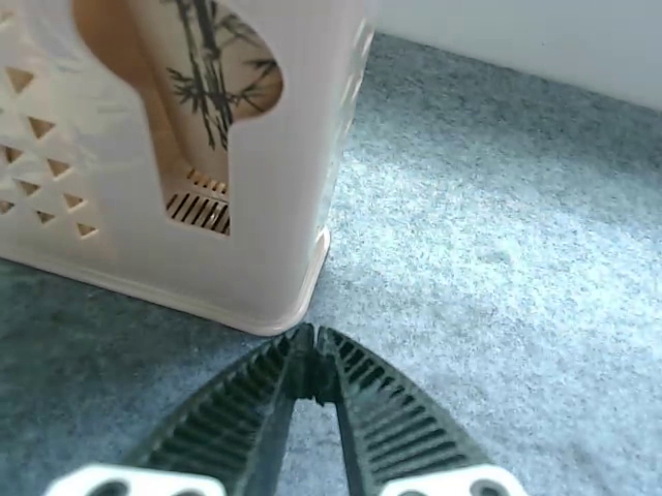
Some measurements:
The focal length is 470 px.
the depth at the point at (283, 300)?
Approx. 7 inches.

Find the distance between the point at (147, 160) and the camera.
Approx. 5 inches.

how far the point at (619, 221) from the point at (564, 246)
Approx. 2 inches.

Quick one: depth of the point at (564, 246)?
Approx. 10 inches.

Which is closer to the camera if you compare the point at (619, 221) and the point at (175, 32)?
The point at (175, 32).

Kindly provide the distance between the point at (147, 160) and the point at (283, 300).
Approx. 3 inches.

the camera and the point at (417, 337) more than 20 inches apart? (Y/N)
N.

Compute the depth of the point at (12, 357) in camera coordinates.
Approx. 7 inches.

